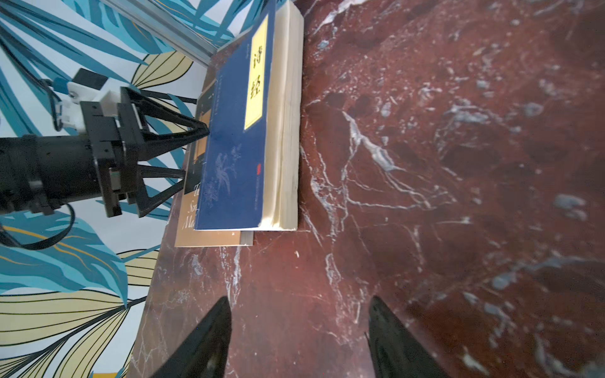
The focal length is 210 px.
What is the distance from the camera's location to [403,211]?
11.4 centimetres

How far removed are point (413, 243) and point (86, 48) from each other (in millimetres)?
476

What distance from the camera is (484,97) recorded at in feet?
0.329

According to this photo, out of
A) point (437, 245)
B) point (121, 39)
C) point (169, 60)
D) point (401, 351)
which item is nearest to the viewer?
point (401, 351)

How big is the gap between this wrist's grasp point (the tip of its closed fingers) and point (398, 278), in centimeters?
5.4

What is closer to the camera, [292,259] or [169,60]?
[292,259]

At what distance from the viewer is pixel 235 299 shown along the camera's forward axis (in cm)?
19.3

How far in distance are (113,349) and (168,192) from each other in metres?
0.327

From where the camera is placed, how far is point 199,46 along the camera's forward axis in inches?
15.51

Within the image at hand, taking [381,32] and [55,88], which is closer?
[381,32]

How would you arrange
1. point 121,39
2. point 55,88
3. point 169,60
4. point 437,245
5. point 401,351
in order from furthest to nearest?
point 169,60 → point 121,39 → point 55,88 → point 437,245 → point 401,351

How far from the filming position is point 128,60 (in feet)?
1.144

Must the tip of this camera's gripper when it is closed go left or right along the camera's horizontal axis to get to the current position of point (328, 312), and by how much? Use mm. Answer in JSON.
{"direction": "right", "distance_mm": 19}

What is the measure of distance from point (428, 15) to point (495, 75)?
55mm

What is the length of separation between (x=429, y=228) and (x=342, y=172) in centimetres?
6.0

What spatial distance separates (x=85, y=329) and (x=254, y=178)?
0.432 metres

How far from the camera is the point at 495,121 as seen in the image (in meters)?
0.096

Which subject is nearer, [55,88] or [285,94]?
[285,94]

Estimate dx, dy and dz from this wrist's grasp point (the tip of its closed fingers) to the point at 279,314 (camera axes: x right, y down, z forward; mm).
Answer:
(-14, 38, 61)

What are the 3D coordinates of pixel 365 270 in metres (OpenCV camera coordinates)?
(0.039, 0.045, 0.121)

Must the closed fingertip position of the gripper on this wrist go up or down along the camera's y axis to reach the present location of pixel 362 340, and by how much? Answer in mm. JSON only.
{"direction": "down", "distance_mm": 27}

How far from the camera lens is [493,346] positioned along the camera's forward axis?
0.082 meters

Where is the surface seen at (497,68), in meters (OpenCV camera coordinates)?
(0.094, -0.051, 0.099)

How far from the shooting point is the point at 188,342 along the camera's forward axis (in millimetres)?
69

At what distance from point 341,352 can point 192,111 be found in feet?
1.470

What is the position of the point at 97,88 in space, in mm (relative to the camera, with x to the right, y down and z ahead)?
(-213, -97, 227)

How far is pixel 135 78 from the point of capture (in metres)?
0.358
